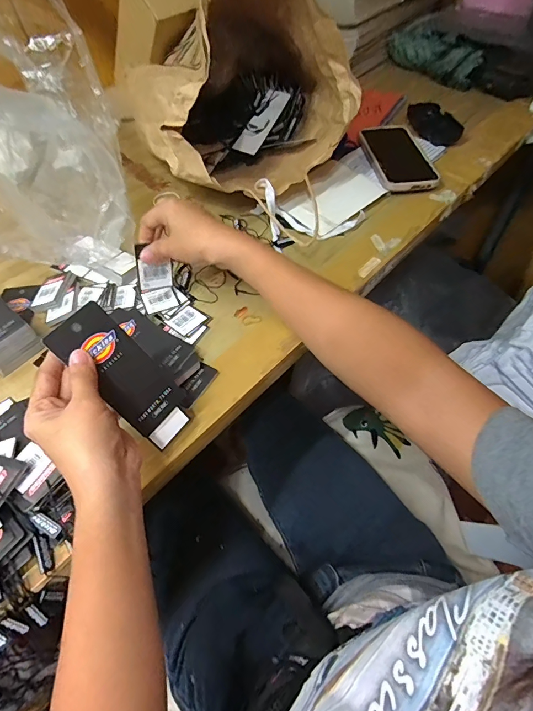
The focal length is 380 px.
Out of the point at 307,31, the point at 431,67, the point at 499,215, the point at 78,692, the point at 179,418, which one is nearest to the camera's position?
the point at 78,692

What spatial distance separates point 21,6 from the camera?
13.81 inches

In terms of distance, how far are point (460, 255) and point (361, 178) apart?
788mm

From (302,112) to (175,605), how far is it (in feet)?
2.273

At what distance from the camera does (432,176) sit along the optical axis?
53.1 centimetres

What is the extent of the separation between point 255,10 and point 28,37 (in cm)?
33.1

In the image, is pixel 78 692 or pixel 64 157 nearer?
pixel 78 692

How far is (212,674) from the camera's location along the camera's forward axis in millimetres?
384

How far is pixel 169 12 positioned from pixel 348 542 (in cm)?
73.7

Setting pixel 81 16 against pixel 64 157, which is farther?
pixel 81 16

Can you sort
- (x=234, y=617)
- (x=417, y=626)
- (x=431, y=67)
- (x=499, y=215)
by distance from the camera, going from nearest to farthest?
1. (x=417, y=626)
2. (x=234, y=617)
3. (x=431, y=67)
4. (x=499, y=215)

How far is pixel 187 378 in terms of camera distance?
0.368 meters

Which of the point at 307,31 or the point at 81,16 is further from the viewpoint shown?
the point at 81,16

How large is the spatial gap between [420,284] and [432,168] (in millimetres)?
583

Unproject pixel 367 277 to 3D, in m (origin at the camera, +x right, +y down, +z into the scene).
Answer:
(0.119, -0.092, 0.454)

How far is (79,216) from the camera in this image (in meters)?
0.495

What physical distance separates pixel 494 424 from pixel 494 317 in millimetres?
921

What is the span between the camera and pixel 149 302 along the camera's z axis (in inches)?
16.88

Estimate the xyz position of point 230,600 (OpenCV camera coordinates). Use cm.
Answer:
(-3.8, 26.3, 41.2)

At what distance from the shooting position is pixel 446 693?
207mm

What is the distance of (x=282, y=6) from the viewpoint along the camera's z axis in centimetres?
45.1

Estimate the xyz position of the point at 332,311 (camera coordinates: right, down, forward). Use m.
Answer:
(0.056, -0.037, 0.328)

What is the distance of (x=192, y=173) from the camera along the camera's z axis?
17.92 inches
